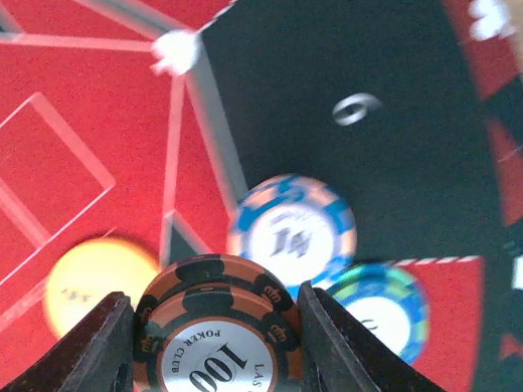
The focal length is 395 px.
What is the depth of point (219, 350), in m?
0.088
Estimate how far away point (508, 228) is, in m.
0.142
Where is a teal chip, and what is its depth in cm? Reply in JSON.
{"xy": [380, 306], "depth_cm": 14.2}
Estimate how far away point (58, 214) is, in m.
0.152
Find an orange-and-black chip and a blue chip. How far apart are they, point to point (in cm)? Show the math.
Orange-and-black chip: at (219, 350), depth ≈ 8.8 cm
Blue chip: at (293, 229), depth ≈ 13.0 cm
Difference in the image plane ≈ 3.3 cm
Depth difference = 13.0 - 8.8 = 4.2 cm
Total distance = √(difference in the image plane² + depth difference²) = √(3.3² + 4.2²) = 5.3 cm
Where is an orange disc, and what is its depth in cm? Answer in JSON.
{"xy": [94, 287], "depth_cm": 15.0}
